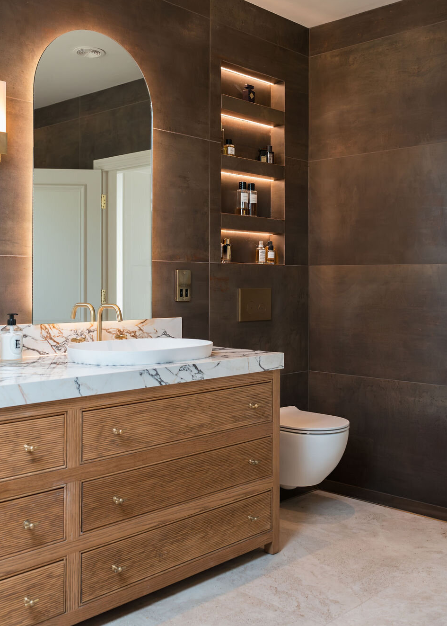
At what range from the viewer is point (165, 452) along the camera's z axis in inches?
82.3

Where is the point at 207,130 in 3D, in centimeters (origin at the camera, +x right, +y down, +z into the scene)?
(-7, -87, 295)

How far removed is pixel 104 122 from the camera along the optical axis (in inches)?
100

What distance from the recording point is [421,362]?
3.08 meters

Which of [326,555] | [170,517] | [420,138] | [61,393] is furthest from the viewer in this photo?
[420,138]

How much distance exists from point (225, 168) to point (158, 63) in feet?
1.96

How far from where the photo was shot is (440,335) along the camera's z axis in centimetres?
301

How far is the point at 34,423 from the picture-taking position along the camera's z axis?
174 centimetres

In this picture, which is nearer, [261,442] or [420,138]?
[261,442]

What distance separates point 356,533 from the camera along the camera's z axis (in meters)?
2.82

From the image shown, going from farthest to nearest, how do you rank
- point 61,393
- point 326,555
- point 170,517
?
point 326,555
point 170,517
point 61,393

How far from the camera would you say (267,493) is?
98.3 inches

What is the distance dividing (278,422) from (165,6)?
1878mm

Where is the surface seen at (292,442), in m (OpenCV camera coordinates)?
(0.32, 0.60, 2.88)

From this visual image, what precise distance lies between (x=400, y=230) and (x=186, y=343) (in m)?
1.33

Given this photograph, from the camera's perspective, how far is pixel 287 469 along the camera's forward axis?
293 centimetres

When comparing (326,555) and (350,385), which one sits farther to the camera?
(350,385)

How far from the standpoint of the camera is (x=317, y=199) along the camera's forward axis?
3495 millimetres

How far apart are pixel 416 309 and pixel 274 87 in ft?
4.69

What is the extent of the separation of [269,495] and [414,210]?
5.13 ft

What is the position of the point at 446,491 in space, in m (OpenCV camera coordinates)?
(1.07, 0.85, 3.00)

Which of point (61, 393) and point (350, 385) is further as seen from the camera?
point (350, 385)

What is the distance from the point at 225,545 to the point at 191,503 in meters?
0.27
